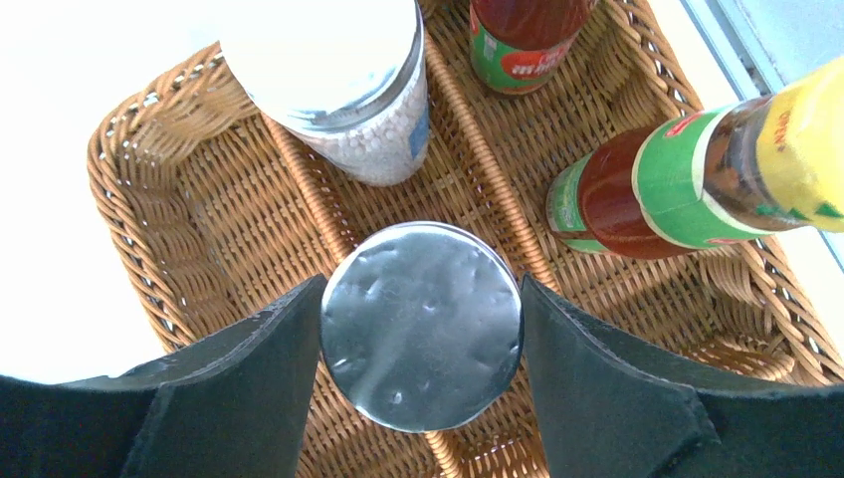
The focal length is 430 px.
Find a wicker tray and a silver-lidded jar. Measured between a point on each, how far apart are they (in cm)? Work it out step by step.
Wicker tray: pixel (236, 216), depth: about 27.2 cm
Silver-lidded jar: pixel (420, 328), depth: about 11.3 cm
Difference across the image: about 12.5 cm
Depth difference = 27.2 - 11.3 = 15.9 cm
Distance = sqrt(difference across the image^2 + depth difference^2) = sqrt(12.5^2 + 15.9^2) = 20.2 cm
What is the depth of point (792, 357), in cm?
20.7
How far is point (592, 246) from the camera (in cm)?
19.4
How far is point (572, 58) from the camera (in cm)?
26.0
